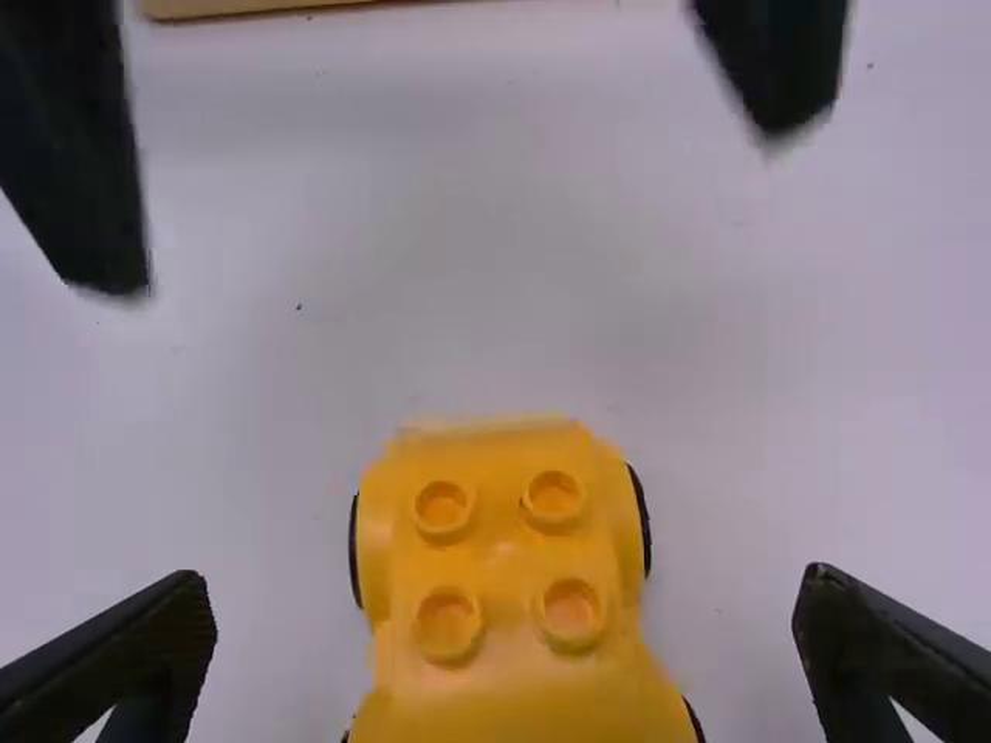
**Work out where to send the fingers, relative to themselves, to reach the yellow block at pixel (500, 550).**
left: 0.0 cm, up: 1.2 cm and back: 0.1 cm

